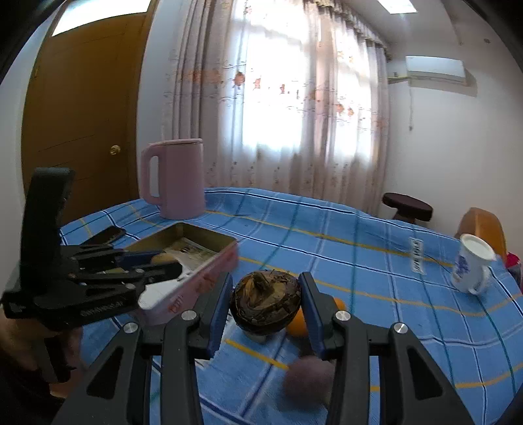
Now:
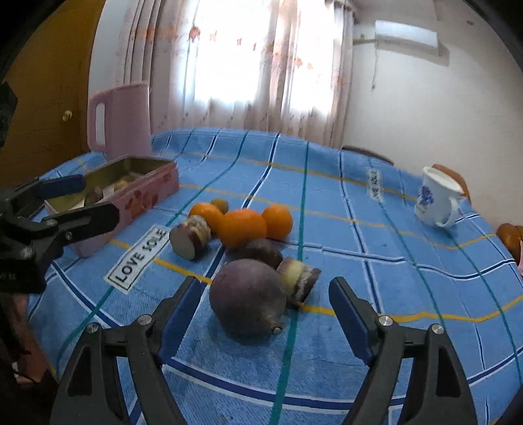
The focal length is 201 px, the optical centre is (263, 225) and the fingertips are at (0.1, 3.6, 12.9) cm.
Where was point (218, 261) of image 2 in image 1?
[281, 344]
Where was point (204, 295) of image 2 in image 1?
[273, 375]
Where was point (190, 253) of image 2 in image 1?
[259, 340]
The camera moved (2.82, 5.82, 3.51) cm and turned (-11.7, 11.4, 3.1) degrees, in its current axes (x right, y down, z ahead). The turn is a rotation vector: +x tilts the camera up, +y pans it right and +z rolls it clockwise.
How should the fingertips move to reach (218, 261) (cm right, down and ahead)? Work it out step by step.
Same point in image 1: (281, 344)
Lens distortion: too large to triangulate
Depth ≈ 18.3 cm
Right of the camera ≈ -4.3 cm
Down from the camera ≈ 3.4 cm
From the fingertips = (right, down, depth) - fingertips = (-4.3, 3.4, 18.3) - (0.1, 3.6, 12.9) = (-4.4, -0.2, 5.4) cm
Between the fingers? no
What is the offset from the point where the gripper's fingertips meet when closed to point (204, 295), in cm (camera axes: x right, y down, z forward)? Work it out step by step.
Same point in image 1: (273, 375)
Lens distortion: too large to triangulate
Depth ≈ 14.8 cm
Right of the camera ≈ -4.7 cm
Down from the camera ≈ 5.6 cm
From the fingertips = (right, down, depth) - fingertips = (-4.7, 5.6, 14.8) - (0.1, 3.6, 12.9) = (-4.8, 2.0, 1.9) cm
Between the fingers? no
